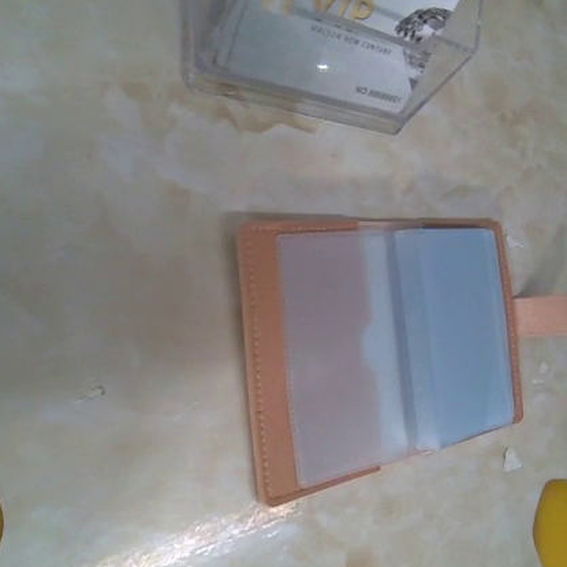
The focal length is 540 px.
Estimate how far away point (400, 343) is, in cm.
22.7
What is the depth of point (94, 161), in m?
0.174
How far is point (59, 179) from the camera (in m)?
0.168
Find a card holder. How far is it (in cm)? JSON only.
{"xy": [383, 327], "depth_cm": 22.2}
